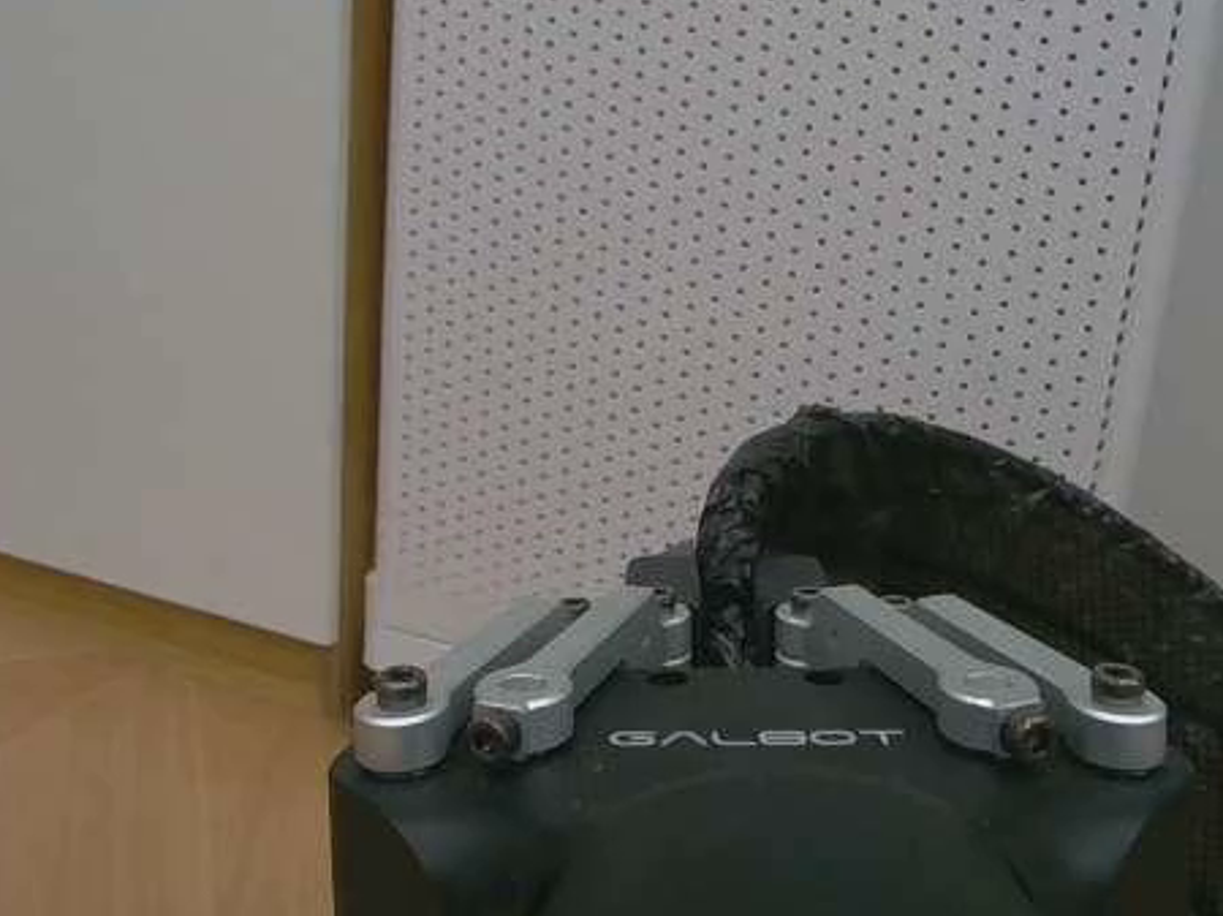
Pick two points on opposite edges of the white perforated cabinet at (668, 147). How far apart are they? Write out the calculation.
Actual span ≈ 53.7 cm
Endpoints: (391, 141), (1179, 159)
Apparent span = √((1179 − 391)² + (159 − 141)²) = 788 px
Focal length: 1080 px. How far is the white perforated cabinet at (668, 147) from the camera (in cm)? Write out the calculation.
Distance from the camera = focal length × actual span / apparent span = 1080 × 53.7 / 788 = 73.6 cm
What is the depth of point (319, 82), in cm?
79.6
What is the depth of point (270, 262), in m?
0.838
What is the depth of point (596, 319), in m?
0.771
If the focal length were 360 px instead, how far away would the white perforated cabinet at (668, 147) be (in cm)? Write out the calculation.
Distance from the camera = focal length × actual span / apparent span = 360 × 53.7 / 788 = 24.5 cm
